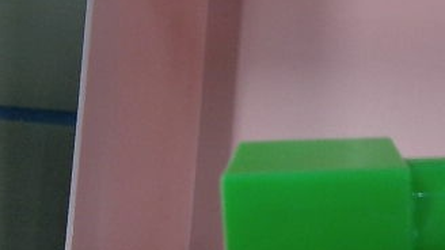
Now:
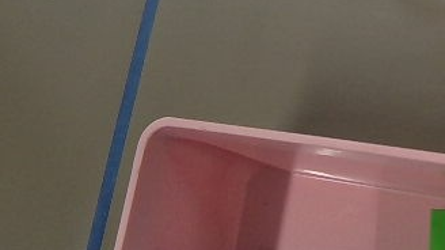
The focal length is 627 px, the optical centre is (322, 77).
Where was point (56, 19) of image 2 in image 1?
out of view
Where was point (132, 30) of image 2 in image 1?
out of view
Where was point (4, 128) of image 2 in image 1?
out of view
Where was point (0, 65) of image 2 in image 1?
out of view
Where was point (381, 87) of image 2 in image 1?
out of view
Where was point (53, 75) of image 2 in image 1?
out of view
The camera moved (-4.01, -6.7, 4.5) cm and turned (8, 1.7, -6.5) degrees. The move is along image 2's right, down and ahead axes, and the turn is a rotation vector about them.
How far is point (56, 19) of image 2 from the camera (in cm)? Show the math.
Match in image 1: out of view, so can't triangulate
Depth: about 45.6 cm
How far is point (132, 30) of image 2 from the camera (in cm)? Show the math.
Match in image 1: out of view, so can't triangulate
Depth: about 43.2 cm
